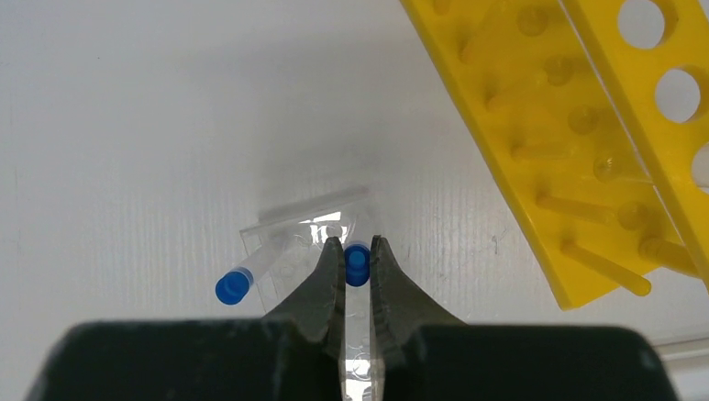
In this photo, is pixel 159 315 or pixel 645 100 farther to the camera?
pixel 159 315

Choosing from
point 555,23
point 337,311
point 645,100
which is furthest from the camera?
point 555,23

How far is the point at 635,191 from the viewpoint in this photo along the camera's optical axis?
0.224 m

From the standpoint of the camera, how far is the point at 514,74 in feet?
0.730

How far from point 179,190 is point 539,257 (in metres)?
0.232

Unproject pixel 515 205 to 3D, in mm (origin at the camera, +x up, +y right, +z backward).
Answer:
(-3, 96, -234)

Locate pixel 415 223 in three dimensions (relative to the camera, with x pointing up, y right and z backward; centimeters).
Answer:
(-1.4, 3.9, -24.9)

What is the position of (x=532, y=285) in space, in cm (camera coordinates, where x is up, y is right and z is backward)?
(-5.4, 11.2, -24.7)

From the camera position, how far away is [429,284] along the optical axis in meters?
0.251

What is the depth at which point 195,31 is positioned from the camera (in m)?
0.251

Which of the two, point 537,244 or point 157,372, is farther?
point 537,244

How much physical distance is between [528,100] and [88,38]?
0.277 m

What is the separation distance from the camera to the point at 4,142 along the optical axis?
0.871 ft

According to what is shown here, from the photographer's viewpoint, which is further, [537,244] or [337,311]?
[537,244]

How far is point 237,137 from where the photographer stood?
0.254 metres

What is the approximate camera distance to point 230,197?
10.12 inches

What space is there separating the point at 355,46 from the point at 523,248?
16.4cm

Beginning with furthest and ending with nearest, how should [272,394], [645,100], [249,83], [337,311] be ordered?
[249,83]
[645,100]
[337,311]
[272,394]

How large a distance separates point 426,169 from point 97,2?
23.6 centimetres

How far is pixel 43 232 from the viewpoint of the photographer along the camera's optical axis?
0.268m

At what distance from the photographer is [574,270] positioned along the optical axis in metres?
0.229

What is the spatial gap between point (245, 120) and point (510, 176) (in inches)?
6.54

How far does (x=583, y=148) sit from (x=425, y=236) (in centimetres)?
10.5
